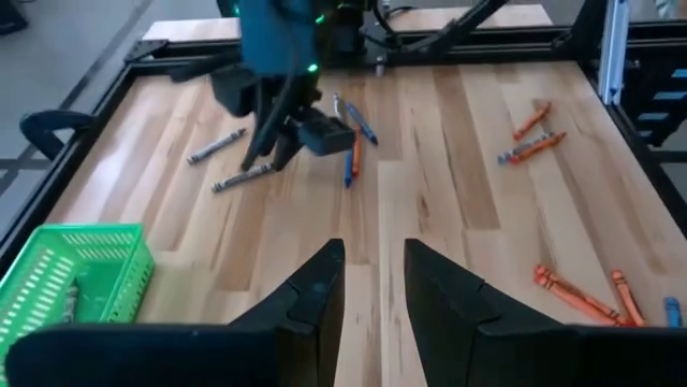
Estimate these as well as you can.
If the orange crayon near (616, 274) got shoved toward the grey-blue crayon near (201, 155), would it move to the right from the camera's view? Return JSON. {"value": "no"}
Switching this landscape shot to portrait by rotating it 90 degrees to the left, is the orange crayon near (616, 274) above or below the grey-blue crayon near (201, 155)? Return JSON. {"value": "above"}
